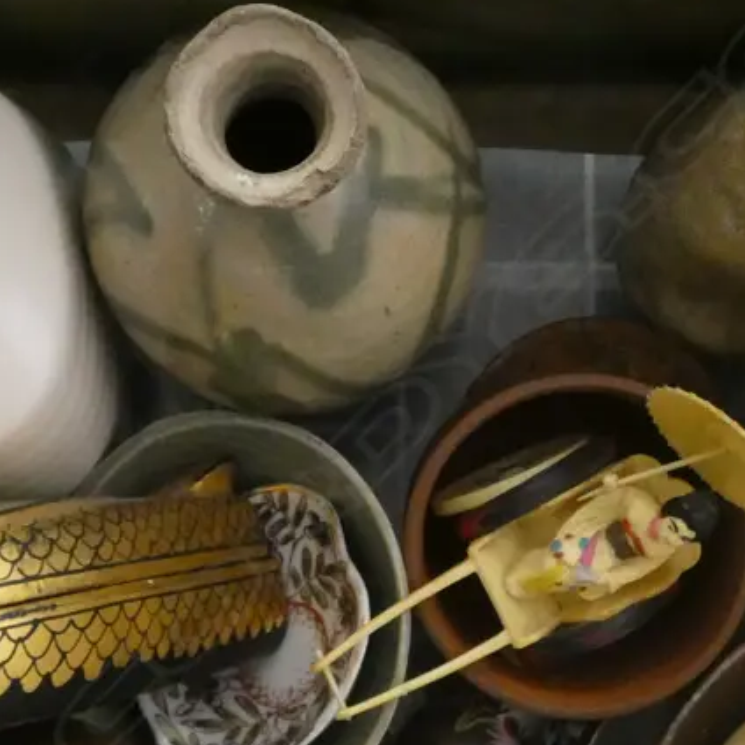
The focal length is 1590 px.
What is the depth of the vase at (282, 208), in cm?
51.6
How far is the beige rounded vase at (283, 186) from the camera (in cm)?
51.6
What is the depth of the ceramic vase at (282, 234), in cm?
51.6
